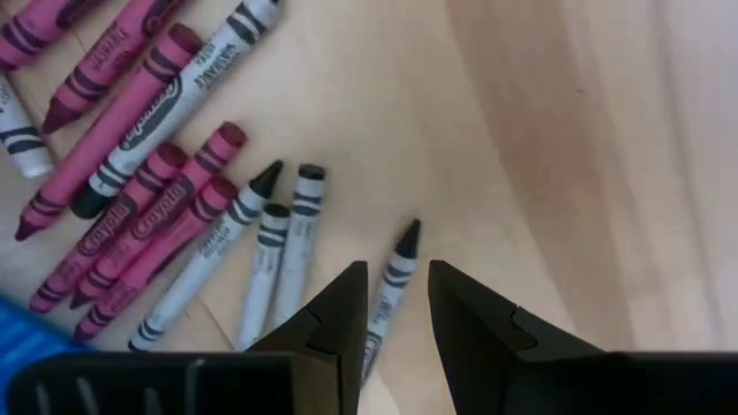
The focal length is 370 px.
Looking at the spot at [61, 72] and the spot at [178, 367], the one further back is the spot at [61, 72].
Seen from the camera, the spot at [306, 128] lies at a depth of 10.9 centimetres.
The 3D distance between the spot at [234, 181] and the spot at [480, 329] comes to 8.4 centimetres.
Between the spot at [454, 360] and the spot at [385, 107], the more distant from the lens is the spot at [385, 107].
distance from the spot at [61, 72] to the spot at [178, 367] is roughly 11.4 centimetres
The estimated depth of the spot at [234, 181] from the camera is 11.6 centimetres.
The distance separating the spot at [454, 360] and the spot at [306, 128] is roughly 7.4 centimetres.
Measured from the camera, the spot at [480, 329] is 7.0 centimetres away.
